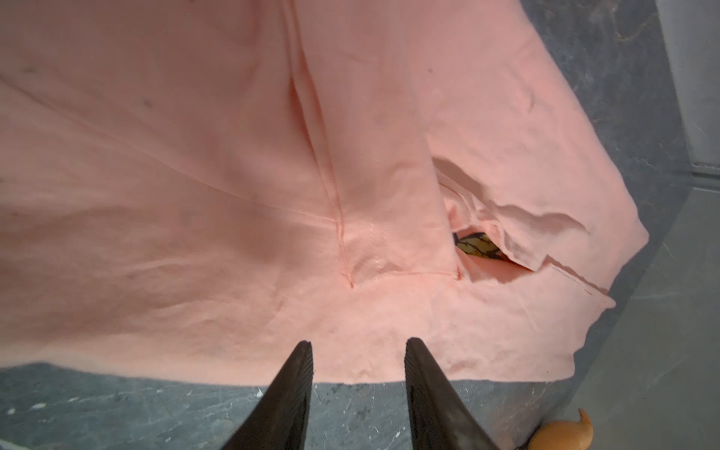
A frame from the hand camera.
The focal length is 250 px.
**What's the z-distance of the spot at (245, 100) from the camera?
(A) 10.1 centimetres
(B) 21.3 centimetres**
A

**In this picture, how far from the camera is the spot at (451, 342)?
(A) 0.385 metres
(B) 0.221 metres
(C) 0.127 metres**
B

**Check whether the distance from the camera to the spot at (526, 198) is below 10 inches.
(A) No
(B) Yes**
B

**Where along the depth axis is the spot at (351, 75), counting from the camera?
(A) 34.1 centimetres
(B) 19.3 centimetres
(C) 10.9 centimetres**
C

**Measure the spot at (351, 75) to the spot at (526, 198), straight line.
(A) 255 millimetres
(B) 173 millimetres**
B

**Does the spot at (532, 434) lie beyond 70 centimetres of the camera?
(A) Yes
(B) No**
B

